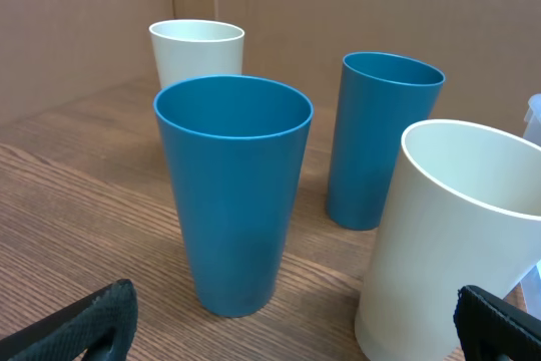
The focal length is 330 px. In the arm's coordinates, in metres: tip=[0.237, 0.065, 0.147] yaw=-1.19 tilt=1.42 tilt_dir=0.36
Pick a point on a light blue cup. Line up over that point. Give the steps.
Light blue cup: pixel (234, 118)
Going straight down, the gripper lands: below the image
Offset right in the image ≈ -0.045 m
Offset up in the image ≈ 0.160 m
Image right, in the arm's axes = (cos(yaw), sin(yaw)) = (cos(-1.19), sin(-1.19)) = (0.372, -0.928)
Image up, in the arm's axes = (-sin(yaw), cos(yaw)) = (0.928, 0.372)
Move = offset right * image right + offset up * image up = -0.045 * (0.372, -0.928) + 0.160 * (0.928, 0.372) = (0.132, 0.101) m
New position = tip + move = (0.237, 0.065) + (0.132, 0.101) = (0.369, 0.166) m
Length of the move = sqrt(0.132^2 + 0.101^2) = 0.166 m
Lined up before moving (within 0.02 m)? 0.166 >= 0.02, so no
